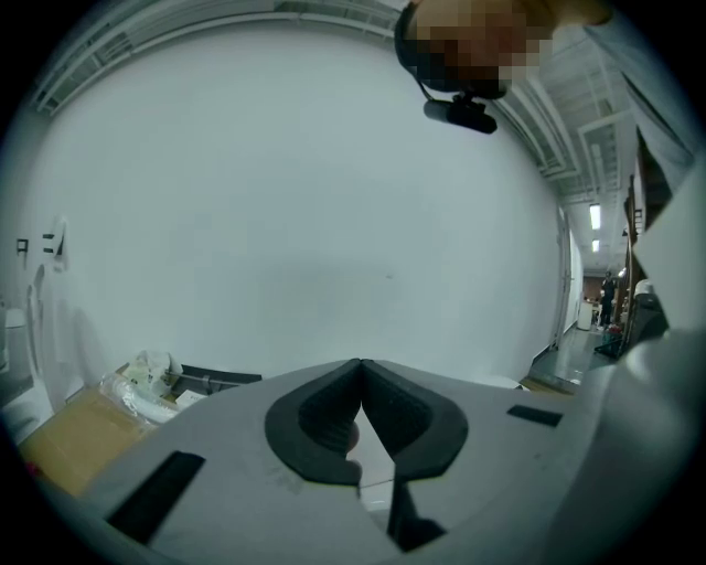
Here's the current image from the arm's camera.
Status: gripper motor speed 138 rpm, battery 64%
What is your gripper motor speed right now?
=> My gripper motor speed is 138 rpm.
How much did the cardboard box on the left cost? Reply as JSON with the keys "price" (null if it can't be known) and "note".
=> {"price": null, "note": "The photo doesn't show what the box cost, so I can't tell."}
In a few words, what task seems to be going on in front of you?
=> Unclear; perhaps someone handling the gripper
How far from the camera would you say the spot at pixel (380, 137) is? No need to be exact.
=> ~45 centimeters.
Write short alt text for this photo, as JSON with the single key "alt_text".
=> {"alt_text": "Fisheye view past a gripper with dark jaws towards a large pale wall, with a cardboard box at the left and a corridor at the right."}
